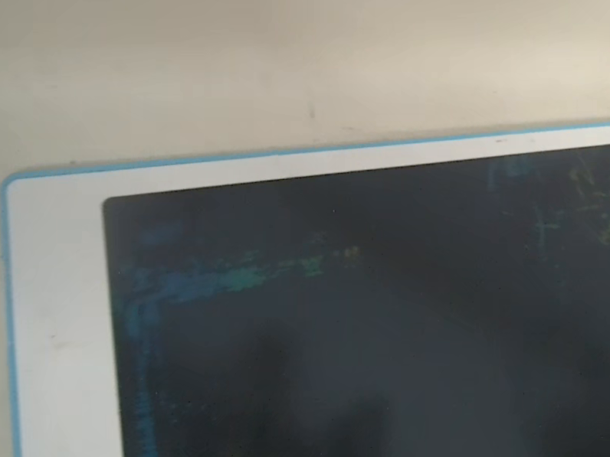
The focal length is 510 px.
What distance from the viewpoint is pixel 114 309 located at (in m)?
0.189

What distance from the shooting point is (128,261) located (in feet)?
0.629

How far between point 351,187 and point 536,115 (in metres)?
0.097

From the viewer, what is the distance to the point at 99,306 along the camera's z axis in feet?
0.625

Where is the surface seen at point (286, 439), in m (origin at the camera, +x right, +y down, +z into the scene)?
(-0.004, 0.068, 0.186)

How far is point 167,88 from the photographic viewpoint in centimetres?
21.4

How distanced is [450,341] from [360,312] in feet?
0.120

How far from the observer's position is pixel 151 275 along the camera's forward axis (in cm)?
19.1

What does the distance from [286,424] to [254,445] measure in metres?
0.011

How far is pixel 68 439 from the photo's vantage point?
0.599 ft

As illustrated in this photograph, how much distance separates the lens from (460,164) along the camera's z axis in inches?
8.02

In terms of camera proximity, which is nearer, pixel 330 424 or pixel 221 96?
pixel 330 424

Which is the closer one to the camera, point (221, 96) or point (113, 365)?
point (113, 365)

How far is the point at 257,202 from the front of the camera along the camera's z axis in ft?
0.650

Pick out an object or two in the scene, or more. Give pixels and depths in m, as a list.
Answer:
- screen (408, 336): 0.192 m

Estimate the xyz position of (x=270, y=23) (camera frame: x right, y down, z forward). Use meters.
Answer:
(-0.010, -0.070, 0.197)
